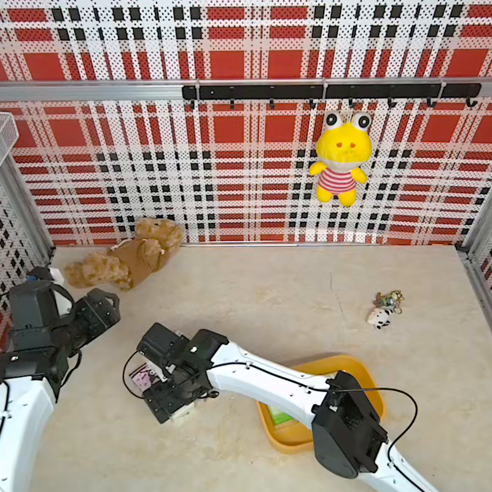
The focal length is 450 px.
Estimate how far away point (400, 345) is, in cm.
104.1
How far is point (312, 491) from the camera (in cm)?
84.6
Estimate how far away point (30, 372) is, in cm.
55.2
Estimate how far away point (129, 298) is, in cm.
112.9
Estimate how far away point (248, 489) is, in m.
0.841
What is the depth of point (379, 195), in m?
1.171
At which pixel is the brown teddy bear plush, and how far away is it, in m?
(124, 264), 1.074 m
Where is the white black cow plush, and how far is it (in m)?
(380, 318), 1.063 m
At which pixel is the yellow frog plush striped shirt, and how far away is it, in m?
(343, 145), 0.926 m
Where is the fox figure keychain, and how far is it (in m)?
(395, 300), 1.102 m
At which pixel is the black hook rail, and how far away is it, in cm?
(230, 92), 89.6 cm
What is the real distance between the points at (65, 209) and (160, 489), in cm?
75.8
